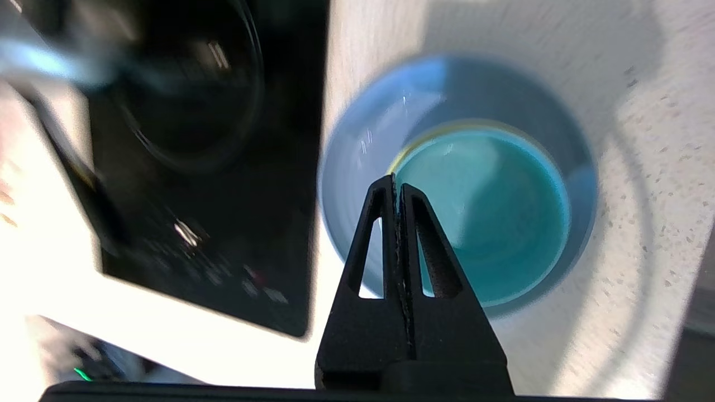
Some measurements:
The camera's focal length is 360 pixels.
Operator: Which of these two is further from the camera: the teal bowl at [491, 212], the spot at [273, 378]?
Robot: spot at [273, 378]
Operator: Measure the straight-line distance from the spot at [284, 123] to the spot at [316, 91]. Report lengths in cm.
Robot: 4.1
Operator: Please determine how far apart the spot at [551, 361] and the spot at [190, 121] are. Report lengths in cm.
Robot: 38.0
